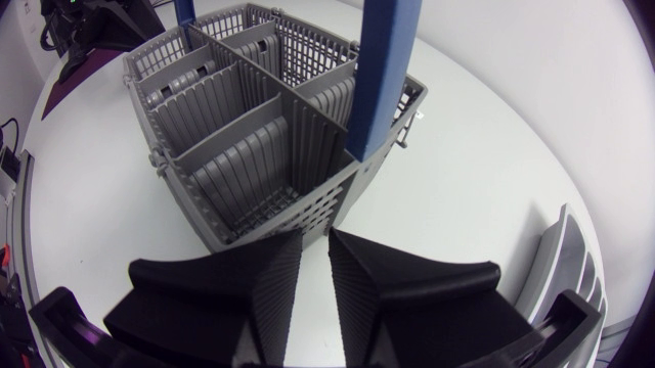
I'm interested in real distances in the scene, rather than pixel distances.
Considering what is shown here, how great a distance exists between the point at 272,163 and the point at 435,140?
0.22 metres

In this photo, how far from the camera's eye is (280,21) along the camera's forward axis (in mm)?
183

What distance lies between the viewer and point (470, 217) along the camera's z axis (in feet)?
0.72

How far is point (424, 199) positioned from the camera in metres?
0.23

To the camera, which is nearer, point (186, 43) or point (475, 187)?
point (186, 43)

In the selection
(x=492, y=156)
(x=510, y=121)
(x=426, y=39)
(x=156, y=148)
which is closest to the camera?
(x=156, y=148)

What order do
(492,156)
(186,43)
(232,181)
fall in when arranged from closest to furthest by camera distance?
(232,181), (186,43), (492,156)

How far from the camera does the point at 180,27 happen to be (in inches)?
7.03

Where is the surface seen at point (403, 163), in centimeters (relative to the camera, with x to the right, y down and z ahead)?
(9.6, -1.0, 24.9)

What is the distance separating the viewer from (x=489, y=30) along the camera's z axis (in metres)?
0.32

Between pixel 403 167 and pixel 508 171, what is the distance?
19.0 centimetres

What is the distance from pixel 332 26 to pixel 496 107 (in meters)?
0.38

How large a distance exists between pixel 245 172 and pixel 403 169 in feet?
0.57

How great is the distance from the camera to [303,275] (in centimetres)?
17.8

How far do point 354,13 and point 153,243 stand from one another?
2.054 feet

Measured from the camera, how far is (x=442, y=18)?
0.39 metres

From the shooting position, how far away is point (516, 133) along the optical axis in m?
0.32

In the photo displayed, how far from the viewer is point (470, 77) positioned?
0.39 meters

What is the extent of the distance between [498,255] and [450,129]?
7.24 inches

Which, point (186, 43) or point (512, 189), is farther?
point (512, 189)

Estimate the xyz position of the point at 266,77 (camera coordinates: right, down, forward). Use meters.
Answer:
(-0.033, -0.061, 0.138)

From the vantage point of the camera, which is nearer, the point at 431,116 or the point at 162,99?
the point at 162,99

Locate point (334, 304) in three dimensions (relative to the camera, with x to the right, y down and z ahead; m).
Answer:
(0.013, 0.107, 0.167)
